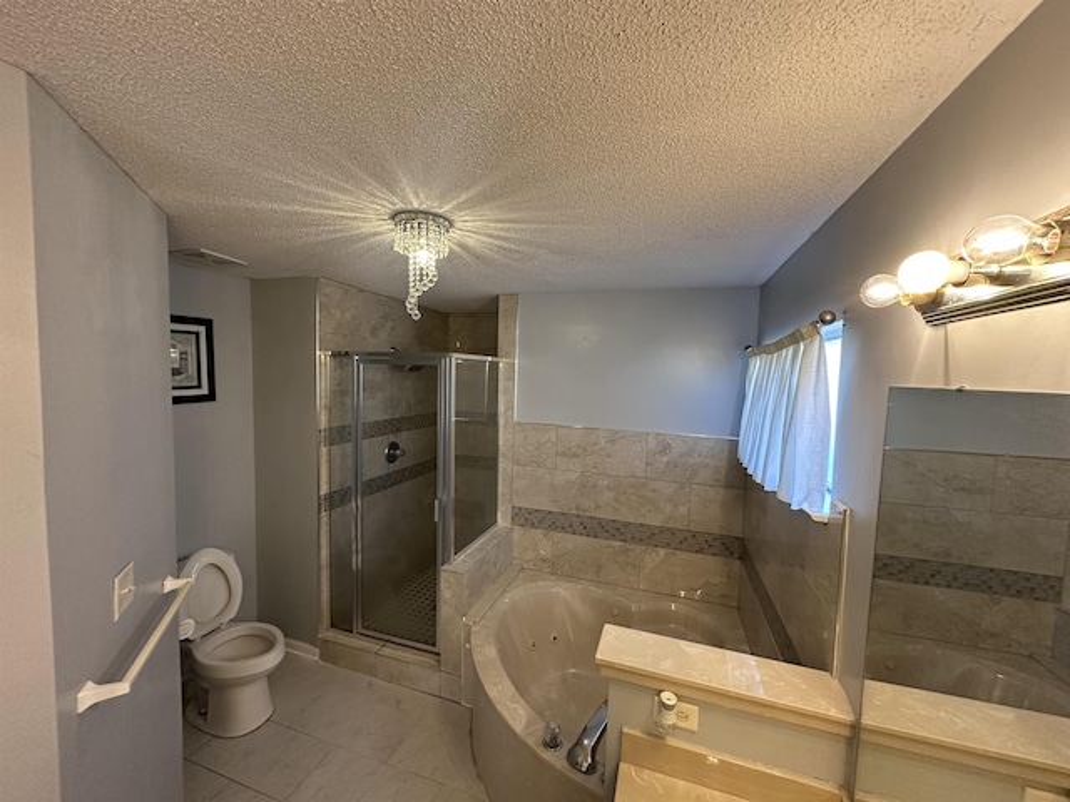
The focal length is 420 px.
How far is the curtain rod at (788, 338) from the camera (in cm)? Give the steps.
Edge pixels: (748, 356), (837, 315)
Physical size ≈ 29.7 cm
Size in pixels = √((837 - 748)² + (356 - 315)²) = 98 px
Distance = focal length × physical size / size in pixels = 420 × 29.7 / 98 = 127.3 cm
